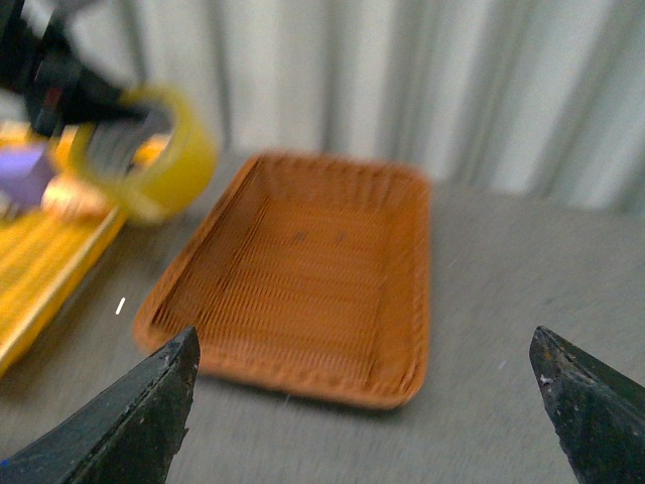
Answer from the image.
In this photo, of the surface at (x=567, y=166) and the surface at (x=268, y=338), the one closer to the camera is the surface at (x=268, y=338).
Looking through the camera, the surface at (x=315, y=354) is about 0.381 meters away.
In this image, the depth of the surface at (x=88, y=454) is roughly 0.064 meters.
Measured from the camera, the closer of the surface at (x=14, y=288) and the surface at (x=458, y=193) is the surface at (x=14, y=288).
